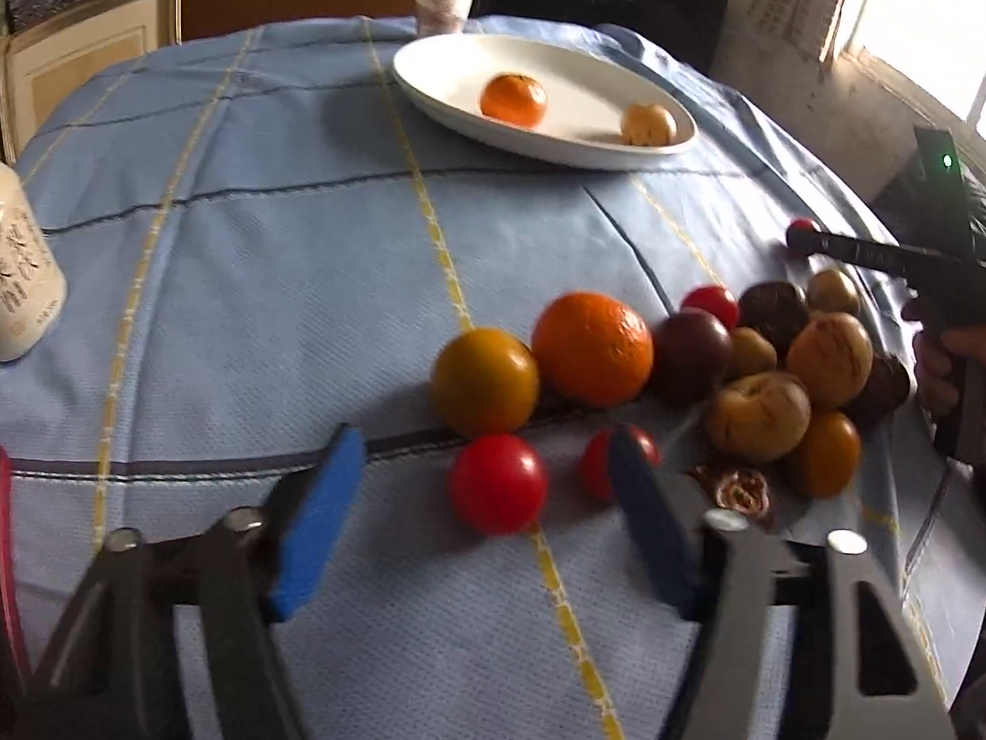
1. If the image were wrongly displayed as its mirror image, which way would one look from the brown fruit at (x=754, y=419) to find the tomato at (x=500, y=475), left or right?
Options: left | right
right
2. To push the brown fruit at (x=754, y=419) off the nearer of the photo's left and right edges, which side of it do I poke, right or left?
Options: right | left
left
